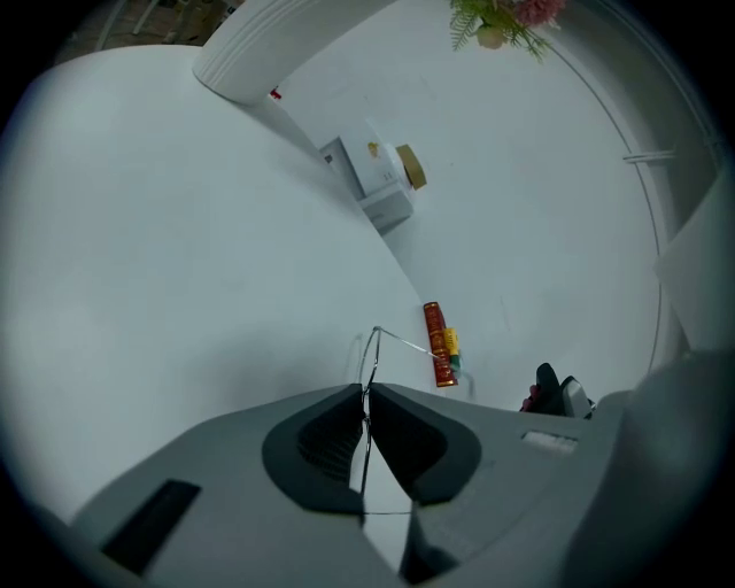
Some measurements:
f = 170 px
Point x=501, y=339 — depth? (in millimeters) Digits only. 645
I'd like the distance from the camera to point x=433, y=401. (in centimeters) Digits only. 7.6
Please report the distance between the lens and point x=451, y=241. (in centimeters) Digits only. 65.1
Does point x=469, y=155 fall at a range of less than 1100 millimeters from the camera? yes
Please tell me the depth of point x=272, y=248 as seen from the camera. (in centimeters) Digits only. 11.3
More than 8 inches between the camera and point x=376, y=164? yes
